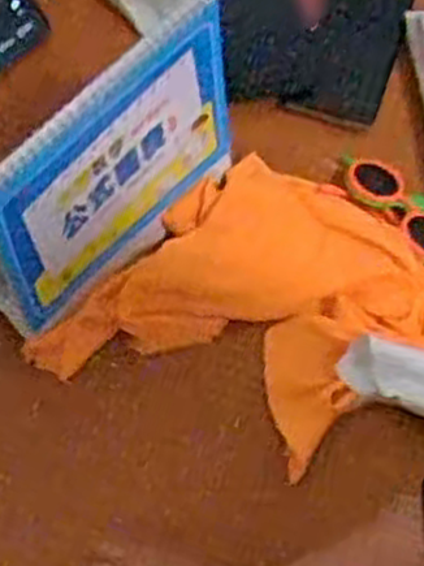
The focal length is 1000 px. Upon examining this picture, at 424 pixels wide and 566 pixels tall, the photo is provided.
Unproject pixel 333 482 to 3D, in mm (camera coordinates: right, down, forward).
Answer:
(78, 130, 664)

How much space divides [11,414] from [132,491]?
0.10 metres

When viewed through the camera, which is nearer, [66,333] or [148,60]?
[148,60]

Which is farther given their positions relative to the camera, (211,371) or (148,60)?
(211,371)

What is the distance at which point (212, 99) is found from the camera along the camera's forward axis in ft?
2.26

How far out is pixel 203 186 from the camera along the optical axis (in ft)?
2.44

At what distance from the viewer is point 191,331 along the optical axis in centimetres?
69.4

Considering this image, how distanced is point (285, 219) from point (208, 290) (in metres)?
0.08

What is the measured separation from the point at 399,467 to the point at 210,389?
133 mm

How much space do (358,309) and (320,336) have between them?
0.107ft

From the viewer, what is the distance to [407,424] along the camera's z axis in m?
0.67

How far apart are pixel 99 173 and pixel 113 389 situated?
151 mm

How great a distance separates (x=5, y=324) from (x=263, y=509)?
0.703 ft

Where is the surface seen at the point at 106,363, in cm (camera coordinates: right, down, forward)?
(-7.3, 5.6, 68.5)

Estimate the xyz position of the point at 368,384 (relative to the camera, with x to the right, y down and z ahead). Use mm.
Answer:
(102, 67, 676)

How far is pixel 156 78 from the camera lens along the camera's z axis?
2.045 ft

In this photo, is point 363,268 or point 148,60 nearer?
point 148,60

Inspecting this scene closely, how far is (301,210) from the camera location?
0.73 meters

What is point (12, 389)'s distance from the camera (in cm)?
66.8

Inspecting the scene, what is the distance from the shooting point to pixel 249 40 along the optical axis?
1.00 meters

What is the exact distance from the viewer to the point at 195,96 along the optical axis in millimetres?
674
